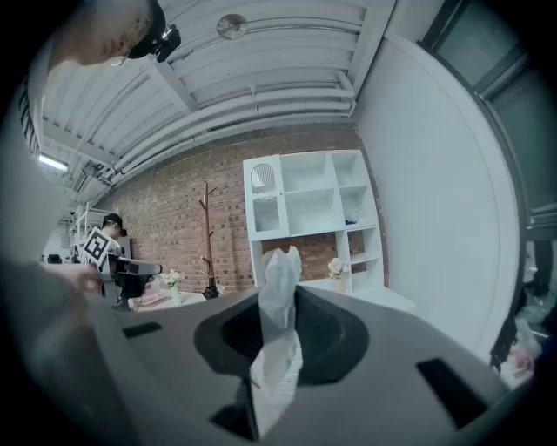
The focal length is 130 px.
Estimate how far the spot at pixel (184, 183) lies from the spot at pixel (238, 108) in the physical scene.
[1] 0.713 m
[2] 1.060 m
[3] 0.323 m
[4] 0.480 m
2
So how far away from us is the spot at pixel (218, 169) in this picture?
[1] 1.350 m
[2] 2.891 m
1
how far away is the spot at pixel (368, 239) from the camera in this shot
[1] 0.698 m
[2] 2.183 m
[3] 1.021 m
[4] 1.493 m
3
